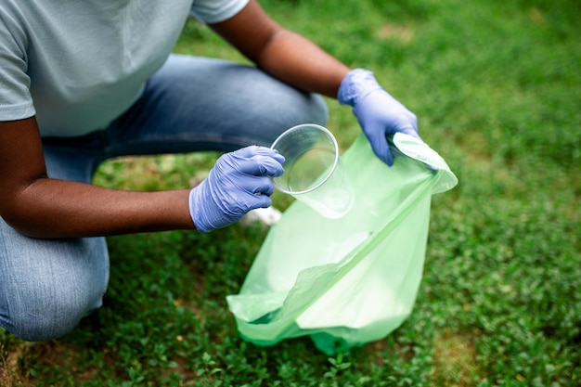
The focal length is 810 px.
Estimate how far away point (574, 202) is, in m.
1.560
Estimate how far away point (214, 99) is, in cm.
127.5
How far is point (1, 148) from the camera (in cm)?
98.1
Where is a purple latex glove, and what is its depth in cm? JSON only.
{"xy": [376, 111], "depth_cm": 115.3}
